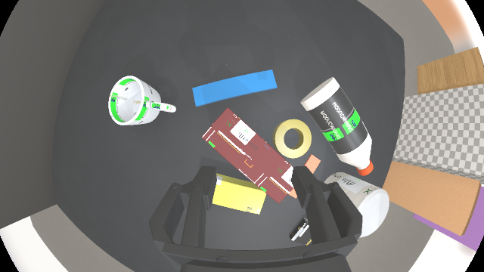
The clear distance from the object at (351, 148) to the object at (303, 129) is 0.5 in.
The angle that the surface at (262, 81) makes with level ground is 0 degrees.
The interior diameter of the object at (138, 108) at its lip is 2.5 in.
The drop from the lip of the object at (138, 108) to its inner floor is 2.3 in.
